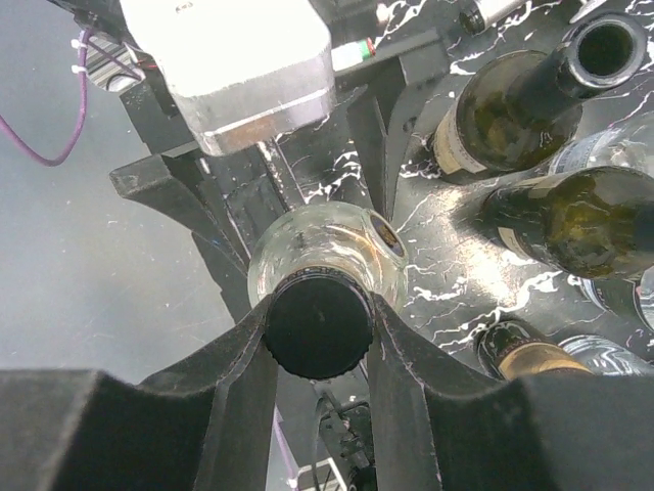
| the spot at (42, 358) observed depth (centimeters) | 54.4 |
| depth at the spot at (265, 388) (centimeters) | 10.6 |
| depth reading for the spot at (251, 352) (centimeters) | 9.0 |
